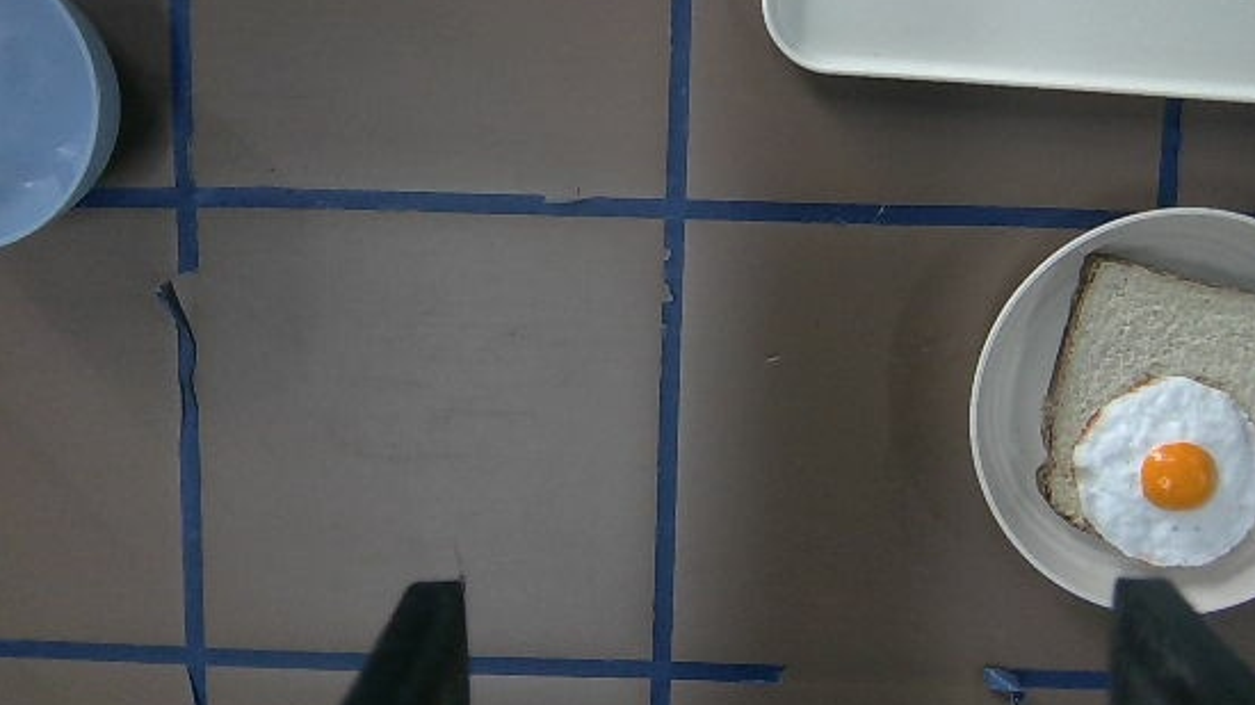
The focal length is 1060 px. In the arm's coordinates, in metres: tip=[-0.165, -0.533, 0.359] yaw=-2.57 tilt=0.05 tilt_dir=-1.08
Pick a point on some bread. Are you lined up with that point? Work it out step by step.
Bread: at (1144, 325)
Where the gripper would land: (726, 300)
Offset right in the picture ~ 0.198 m
Offset up in the picture ~ -0.012 m
Picture right, in the arm's axes = (cos(yaw), sin(yaw)) = (cos(-2.57), sin(-2.57)) = (-0.841, -0.541)
Picture up, in the arm's axes = (-sin(yaw), cos(yaw)) = (0.541, -0.841)
Move = offset right * picture right + offset up * picture up = 0.198 * (-0.841, -0.541) + (-0.012) * (0.541, -0.841) = (-0.173, -0.097) m
Target = tip + move = (-0.165, -0.533) + (-0.173, -0.097) = (-0.338, -0.630) m
Length of the move = sqrt((-0.173)**2 + (-0.097)**2) = 0.198 m
Lined up (within 0.02 m)? 0.198 >= 0.02, so no
